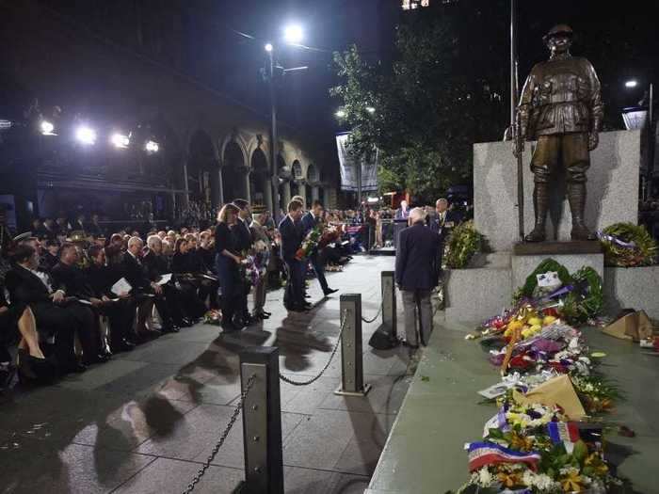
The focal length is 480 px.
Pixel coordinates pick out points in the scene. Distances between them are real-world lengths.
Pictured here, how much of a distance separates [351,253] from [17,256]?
14.9m

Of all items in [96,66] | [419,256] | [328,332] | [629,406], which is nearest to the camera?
[629,406]

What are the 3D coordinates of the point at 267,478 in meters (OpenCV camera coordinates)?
(-0.37, 1.38, 2.84)

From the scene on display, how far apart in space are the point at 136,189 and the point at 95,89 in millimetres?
3524

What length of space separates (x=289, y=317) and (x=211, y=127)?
16294 millimetres

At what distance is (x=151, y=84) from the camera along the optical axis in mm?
18500

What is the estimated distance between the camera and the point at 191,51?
21.8m

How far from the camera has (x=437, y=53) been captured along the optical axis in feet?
41.8

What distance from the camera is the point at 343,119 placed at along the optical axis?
16734 millimetres

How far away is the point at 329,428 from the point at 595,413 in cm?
217

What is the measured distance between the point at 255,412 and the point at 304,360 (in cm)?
353

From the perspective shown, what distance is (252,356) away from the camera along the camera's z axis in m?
2.88

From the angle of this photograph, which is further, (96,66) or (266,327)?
(96,66)

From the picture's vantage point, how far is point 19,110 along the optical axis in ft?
43.8

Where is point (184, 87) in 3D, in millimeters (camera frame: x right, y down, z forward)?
(-6300, -6932, 20594)

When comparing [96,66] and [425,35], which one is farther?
[96,66]

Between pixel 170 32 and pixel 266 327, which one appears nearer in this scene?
pixel 266 327

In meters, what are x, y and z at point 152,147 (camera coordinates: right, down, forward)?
(-6.63, -3.73, 17.77)

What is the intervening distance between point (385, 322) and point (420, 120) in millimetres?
8198

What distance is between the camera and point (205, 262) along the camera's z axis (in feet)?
32.0

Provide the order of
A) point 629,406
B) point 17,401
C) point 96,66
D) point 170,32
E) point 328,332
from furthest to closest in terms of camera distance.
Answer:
point 170,32, point 96,66, point 328,332, point 17,401, point 629,406

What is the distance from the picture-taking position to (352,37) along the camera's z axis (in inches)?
1599

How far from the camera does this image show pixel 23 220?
13438 millimetres
